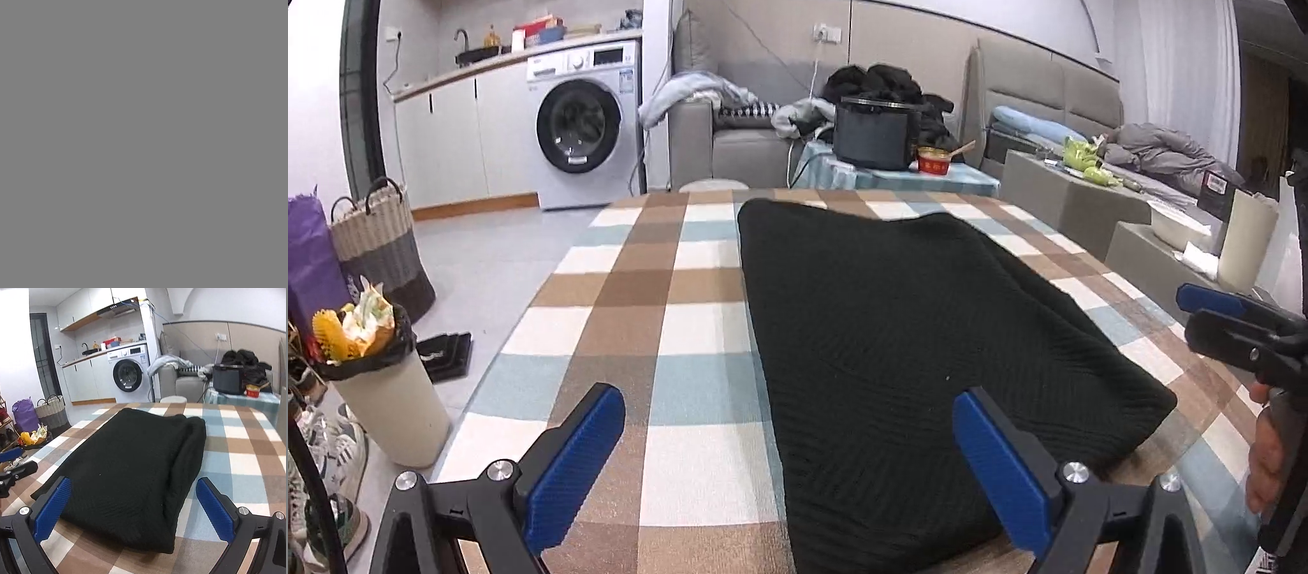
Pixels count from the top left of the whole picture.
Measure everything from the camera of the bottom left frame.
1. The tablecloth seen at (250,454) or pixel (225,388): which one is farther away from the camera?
The farther one is pixel (225,388).
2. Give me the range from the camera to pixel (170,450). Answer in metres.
Roughly 0.31 metres.
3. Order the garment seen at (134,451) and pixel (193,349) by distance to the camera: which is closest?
The garment seen at (134,451) is closer.
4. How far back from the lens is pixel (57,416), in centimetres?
Roughly 173 centimetres from the viewpoint.
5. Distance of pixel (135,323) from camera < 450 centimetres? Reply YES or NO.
YES
